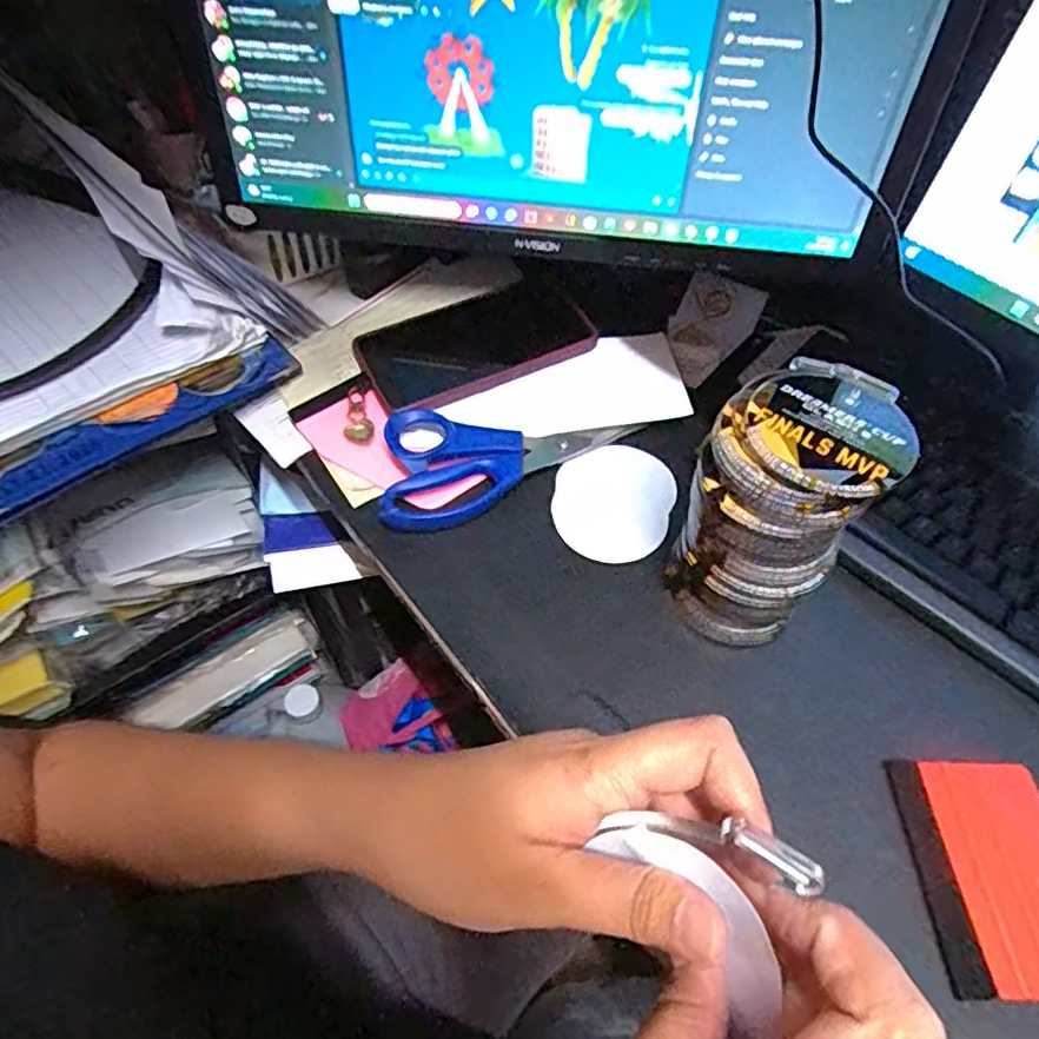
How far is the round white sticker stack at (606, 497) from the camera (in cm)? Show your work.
Opposite edges: (550, 503), (676, 503)
Physical size parallel to the image plane ≈ 8.3 cm
Size in pixels = 676 − 550 = 126 px
Focal length ≈ 680 px
Distance from the camera = focal length × physical size / size in pixels = 680 × 8.3 / 126 = 44.8 cm
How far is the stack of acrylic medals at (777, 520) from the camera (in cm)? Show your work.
Opposite edges: (887, 382), (689, 626)
Physical size parallel to the image plane ≈ 16.8 cm
Size in pixels = √((887 − 689)² + (626 − 382)²) = 314 px
Distance from the camera = focal length × physical size / size in pixels = 680 × 16.8 / 314 = 36.4 cm
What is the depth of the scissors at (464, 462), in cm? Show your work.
Opposite edges: (390, 452), (530, 452)
Physical size parallel to the image plane ≈ 9.3 cm
Size in pixels = 530 − 390 = 140 px
Distance from the camera = focal length × physical size / size in pixels = 680 × 9.3 / 140 = 45.2 cm
